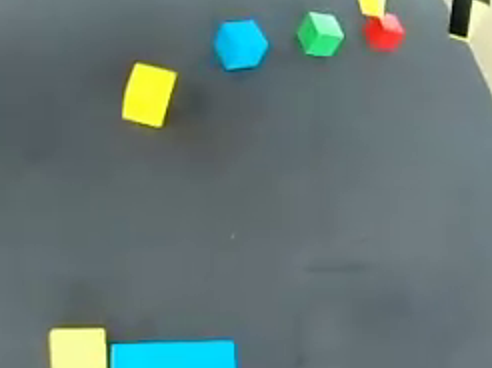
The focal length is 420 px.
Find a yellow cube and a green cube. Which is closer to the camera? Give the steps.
Yellow cube: at (149, 89), depth ≈ 27.9 cm
Green cube: at (319, 33), depth ≈ 34.0 cm
Compare the depths: 27.9 < 34.0
Closer to the camera: yellow cube
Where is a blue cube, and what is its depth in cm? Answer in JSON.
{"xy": [243, 47], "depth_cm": 31.5}
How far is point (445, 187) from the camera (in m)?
0.353
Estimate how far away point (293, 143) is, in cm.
32.7
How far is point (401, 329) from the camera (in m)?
0.294
